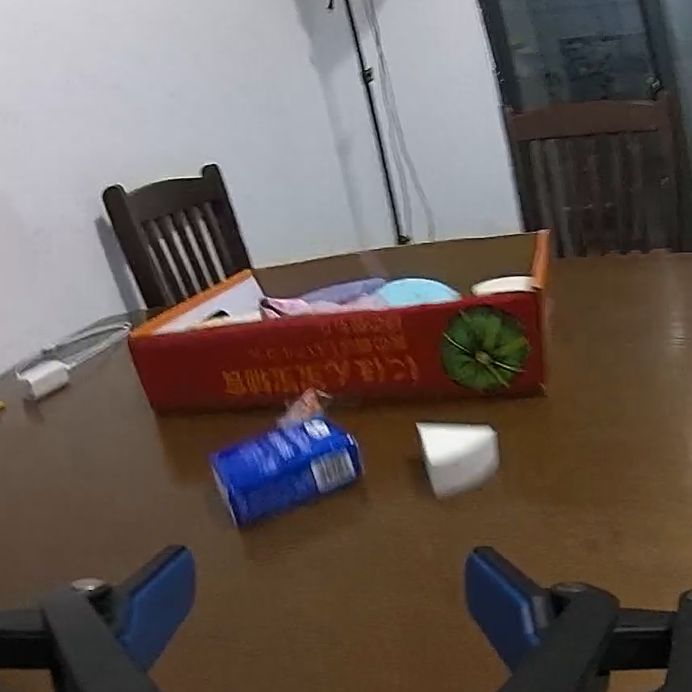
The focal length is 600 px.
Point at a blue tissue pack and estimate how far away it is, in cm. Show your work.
Position in the image: (287, 471)
Edges: (219, 491), (353, 439)
Size in pixels = sqrt((353 - 219)^2 + (491 - 439)^2) = 144 px
Real size: about 7.5 cm
Depth = focal length * real size / size in pixels = 600 * 7.5 / 144 = 31.2 cm
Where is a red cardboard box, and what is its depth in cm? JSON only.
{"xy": [330, 362], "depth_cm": 41.0}
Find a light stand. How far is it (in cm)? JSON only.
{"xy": [371, 76], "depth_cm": 165.6}
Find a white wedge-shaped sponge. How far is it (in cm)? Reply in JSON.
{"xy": [459, 455], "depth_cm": 29.5}
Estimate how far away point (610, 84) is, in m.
1.650
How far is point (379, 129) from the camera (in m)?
1.718
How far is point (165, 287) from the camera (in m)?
1.100
